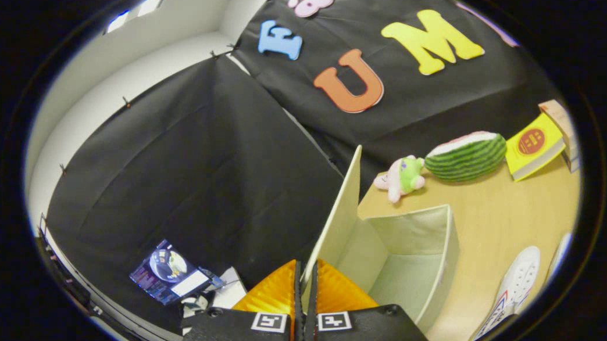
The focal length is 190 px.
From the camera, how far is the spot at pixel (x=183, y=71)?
31.9 inches.
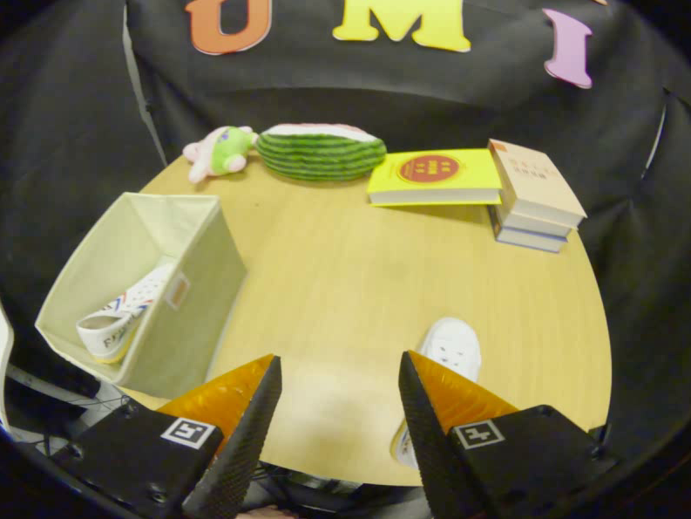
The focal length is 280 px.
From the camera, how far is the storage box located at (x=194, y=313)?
12.3 inches.
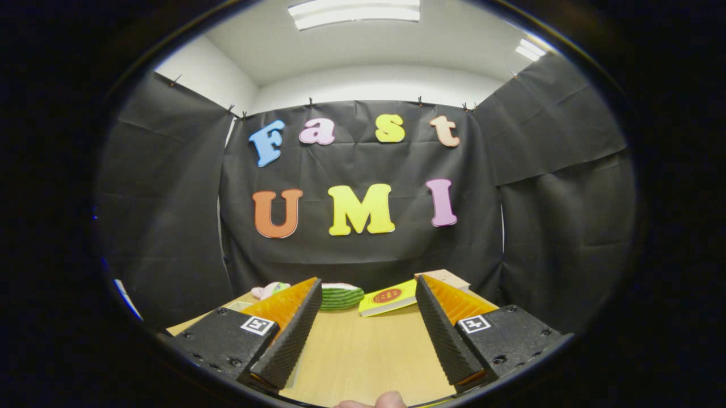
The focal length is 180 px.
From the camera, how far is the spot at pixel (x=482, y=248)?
36.1 inches.
